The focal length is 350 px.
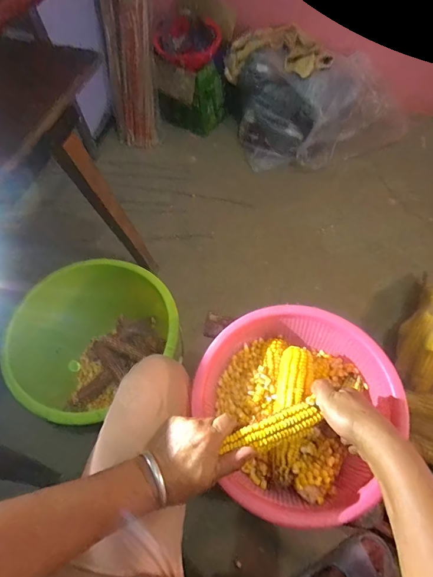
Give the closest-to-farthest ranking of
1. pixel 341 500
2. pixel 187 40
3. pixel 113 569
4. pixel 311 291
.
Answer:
pixel 113 569 → pixel 341 500 → pixel 311 291 → pixel 187 40

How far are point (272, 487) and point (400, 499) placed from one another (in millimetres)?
197

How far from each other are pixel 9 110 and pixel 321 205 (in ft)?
3.144

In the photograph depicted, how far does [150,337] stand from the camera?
939 millimetres

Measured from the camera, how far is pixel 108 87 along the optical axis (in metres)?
1.389

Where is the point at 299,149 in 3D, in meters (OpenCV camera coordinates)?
(0.308, -0.513, 1.286)

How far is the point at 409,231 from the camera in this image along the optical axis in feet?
3.756

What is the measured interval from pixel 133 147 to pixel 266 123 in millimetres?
561

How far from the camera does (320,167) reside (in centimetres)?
133.5

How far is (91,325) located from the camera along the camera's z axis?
0.868m

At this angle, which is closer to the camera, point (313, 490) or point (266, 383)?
point (313, 490)

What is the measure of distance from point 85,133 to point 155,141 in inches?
10.99

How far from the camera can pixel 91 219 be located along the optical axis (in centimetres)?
123.4

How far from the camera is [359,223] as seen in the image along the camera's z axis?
3.895 feet

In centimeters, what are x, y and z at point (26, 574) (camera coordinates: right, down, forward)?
(-16.1, 24.1, 29.4)

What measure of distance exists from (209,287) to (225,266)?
9.0 cm

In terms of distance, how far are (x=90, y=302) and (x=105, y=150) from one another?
34.91 inches

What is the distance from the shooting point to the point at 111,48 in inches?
52.06

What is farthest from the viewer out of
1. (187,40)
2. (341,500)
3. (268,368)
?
(187,40)

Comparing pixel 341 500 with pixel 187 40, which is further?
pixel 187 40

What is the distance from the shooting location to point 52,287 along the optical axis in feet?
2.448

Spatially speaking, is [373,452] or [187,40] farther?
[187,40]

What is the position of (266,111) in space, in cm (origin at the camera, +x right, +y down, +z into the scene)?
(19.0, -67.5, 133.0)
